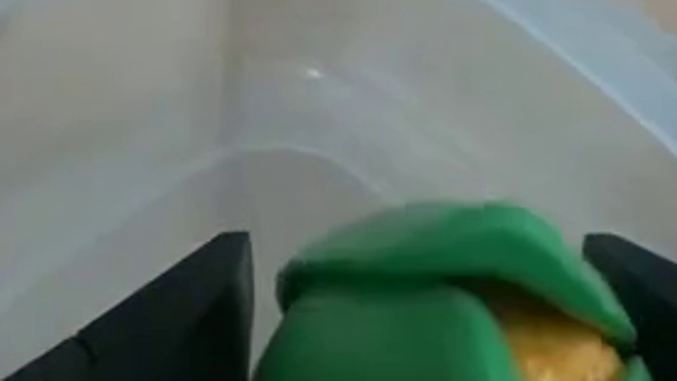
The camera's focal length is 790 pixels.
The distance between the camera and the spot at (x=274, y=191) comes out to 0.17 m.
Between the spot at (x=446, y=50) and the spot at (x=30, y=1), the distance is 0.10 m.
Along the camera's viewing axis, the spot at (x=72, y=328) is 0.15 m out.
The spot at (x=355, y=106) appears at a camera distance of 0.17 m.
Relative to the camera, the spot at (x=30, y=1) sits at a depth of 0.19 m.
